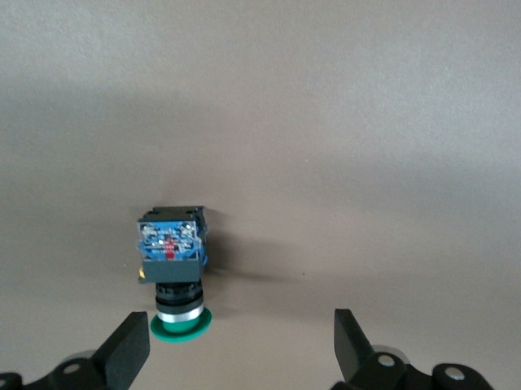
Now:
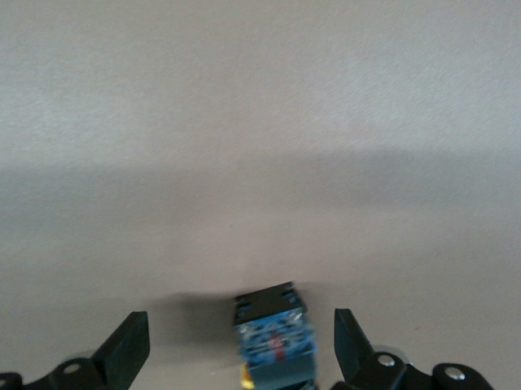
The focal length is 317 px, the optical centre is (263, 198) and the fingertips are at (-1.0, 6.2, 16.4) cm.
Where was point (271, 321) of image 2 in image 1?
[168, 226]
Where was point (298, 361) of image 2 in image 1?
[185, 265]
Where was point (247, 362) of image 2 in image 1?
[142, 255]
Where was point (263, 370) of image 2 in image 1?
[154, 264]
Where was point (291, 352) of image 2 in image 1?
[180, 255]
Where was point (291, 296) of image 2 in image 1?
[193, 213]
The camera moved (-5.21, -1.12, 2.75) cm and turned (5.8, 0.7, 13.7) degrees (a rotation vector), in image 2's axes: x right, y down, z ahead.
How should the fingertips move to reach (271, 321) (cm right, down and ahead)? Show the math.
Same point in image 1: (168, 226)
Lens distortion: small
Corrected for the turn = (168, 226) rotated by (-5.8, -0.7, -13.7) degrees = (175, 281)
Disparity in x = 175 − 271 = -96 px
Pixels from centre = 175 − 263 = -88 px
Depth = (focal length × move right − pixels from centre × move ahead) ÷ disparity = (317 × (-5.21) − (-88) × 2.75) ÷ (-96) = (-1651.57 − (-242)) ÷ (-96) = -1409.57 ÷ (-96) = 14.7 cm
Right of the camera = (x − centre x) × depth ÷ focal length = (271 − 263) × 14.7 ÷ 317 = 0.4 cm
Down from the camera = (y − centre y) × depth ÷ focal length = (321 − 198) × 14.7 ÷ 317 = 5.7 cm
From the fingertips = (right, down, depth) − fingertips = (0.4, 5.7, 14.7) − (-1.0, 6.2, 16.4) = (1.4, -0.5, -1.7) cm
Would the fingertips close on that exact spot? yes
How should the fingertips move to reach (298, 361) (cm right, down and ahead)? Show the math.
Same point in image 1: (185, 265)
Lens distortion: small
Corrected for the turn = (185, 265) rotated by (-5.8, -0.7, -13.7) degrees = (201, 317)
Disparity in x = 201 − 298 = -97 px
Pixels from centre = 201 − 263 = -62 px
Depth = (focal length × move right − pixels from centre × move ahead) ÷ disparity = (317 × (-5.21) − (-62) × 2.75) ÷ (-97) = (-1651.57 − (-170.5)) ÷ (-97) = -1481.07 ÷ (-97) = 15.3 cm
Right of the camera = (x − centre x) × depth ÷ focal length = (298 − 263) × 15.3 ÷ 317 = 1.7 cm
Down from the camera = (y − centre y) × depth ÷ focal length = (361 − 198) × 15.3 ÷ 317 = 7.9 cm
From the fingertips = (right, down, depth) − fingertips = (1.7, 7.9, 15.3) − (-1.0, 6.2, 16.4) = (2.7, 1.7, -1.1) cm
Would the fingertips close on that exact spot? maybe
